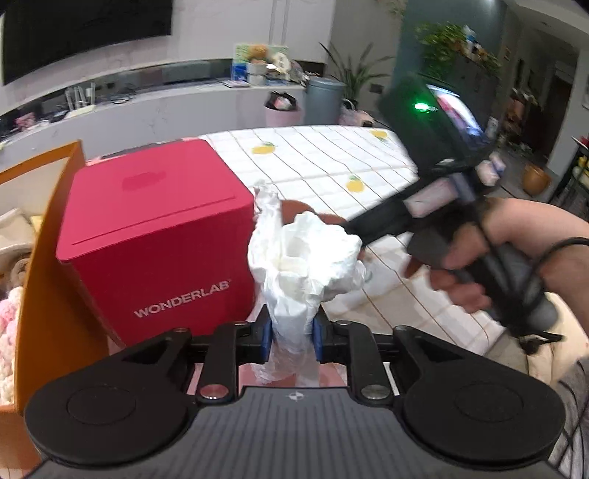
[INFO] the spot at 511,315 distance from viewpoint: 159 mm
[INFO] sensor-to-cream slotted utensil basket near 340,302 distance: not in frame
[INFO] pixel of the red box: 158,235
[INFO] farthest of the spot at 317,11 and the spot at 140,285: the spot at 317,11
